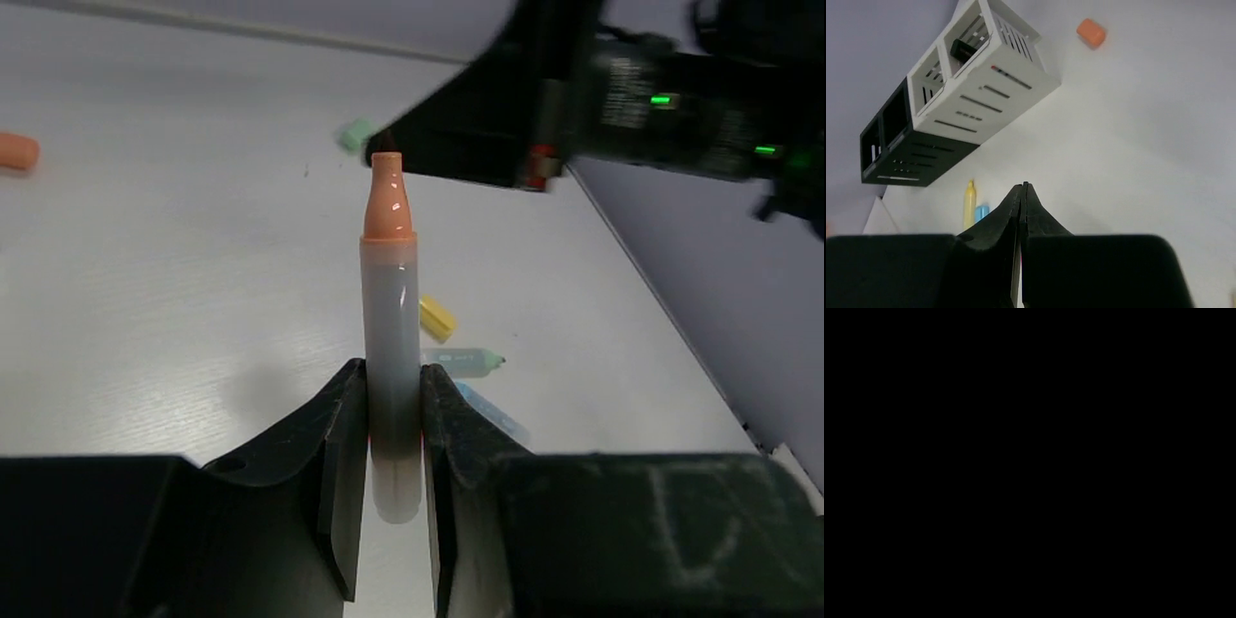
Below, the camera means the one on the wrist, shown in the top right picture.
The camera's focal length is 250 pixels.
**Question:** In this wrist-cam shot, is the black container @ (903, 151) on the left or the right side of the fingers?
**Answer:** left

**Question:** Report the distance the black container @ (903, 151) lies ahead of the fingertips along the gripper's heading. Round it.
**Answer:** 19 cm

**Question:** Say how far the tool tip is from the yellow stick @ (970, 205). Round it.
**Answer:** 32 cm

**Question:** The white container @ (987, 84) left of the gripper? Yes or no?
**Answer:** yes

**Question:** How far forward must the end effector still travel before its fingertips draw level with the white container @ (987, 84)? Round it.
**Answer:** 20 cm

